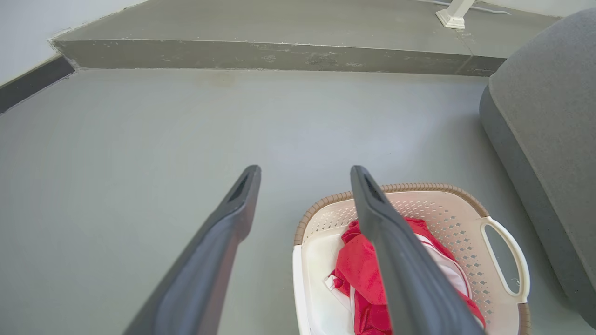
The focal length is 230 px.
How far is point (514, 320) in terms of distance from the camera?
264 mm

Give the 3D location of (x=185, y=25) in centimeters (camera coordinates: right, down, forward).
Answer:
(-25.3, -30.5, 50.6)

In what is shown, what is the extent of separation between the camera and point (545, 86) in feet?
1.25

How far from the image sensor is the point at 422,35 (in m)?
0.61

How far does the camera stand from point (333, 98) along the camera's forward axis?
56.0 centimetres

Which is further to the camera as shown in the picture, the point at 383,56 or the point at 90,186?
the point at 383,56

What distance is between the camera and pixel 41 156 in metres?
0.41

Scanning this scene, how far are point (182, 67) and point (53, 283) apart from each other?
0.47 m

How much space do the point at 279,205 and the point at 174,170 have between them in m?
0.21

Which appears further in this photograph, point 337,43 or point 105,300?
point 337,43

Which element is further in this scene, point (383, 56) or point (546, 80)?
point (383, 56)

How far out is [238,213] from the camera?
82 mm

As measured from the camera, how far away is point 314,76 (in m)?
0.58

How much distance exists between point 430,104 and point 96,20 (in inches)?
32.28

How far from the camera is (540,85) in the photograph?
1.280 feet

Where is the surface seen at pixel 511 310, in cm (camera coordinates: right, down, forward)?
(27.3, 19.1, 27.0)

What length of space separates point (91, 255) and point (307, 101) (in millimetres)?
500

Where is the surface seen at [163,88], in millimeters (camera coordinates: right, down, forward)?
(-303, -164, 510)

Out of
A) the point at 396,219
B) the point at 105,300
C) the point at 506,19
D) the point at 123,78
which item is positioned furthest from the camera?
the point at 506,19

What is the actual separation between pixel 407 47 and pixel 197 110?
1.765ft

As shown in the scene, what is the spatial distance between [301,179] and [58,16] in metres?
0.58

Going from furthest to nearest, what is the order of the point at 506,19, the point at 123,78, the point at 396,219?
the point at 506,19
the point at 123,78
the point at 396,219

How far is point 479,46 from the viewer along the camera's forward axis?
63.2 cm
